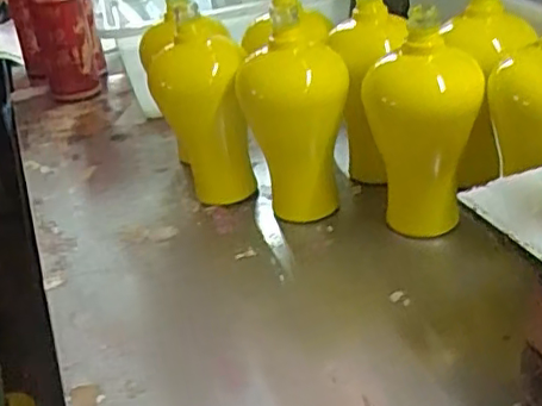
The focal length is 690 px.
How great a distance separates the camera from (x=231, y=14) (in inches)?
35.30

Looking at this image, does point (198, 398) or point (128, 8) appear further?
point (128, 8)

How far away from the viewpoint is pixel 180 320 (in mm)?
614

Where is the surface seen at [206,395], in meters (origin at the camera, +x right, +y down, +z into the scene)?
(-0.049, 0.148, 0.526)

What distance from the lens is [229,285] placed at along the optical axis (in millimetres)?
646

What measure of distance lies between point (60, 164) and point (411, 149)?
499mm

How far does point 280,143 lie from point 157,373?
269 millimetres

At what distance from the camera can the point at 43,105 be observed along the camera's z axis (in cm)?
114.0

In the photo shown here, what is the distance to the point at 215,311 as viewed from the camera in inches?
24.19

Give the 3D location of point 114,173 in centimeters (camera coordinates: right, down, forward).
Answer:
(-19.8, -3.8, 88.1)

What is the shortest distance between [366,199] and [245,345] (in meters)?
0.253

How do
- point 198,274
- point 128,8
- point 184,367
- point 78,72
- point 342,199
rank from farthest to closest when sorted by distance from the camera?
point 128,8 → point 78,72 → point 342,199 → point 198,274 → point 184,367

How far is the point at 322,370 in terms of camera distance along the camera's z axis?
0.526 m

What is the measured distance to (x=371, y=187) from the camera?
2.488ft

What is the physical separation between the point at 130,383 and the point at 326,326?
165 millimetres

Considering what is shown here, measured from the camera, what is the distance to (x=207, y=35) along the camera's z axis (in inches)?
28.69

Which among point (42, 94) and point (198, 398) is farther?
point (42, 94)

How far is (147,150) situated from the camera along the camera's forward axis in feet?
3.043

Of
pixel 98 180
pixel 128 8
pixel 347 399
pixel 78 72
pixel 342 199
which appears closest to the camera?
pixel 347 399

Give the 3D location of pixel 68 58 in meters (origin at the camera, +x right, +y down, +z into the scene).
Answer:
(-0.299, -0.213, 1.029)

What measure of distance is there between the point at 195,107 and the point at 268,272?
19.6cm

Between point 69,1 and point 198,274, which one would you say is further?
point 69,1

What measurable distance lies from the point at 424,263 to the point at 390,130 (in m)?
0.129
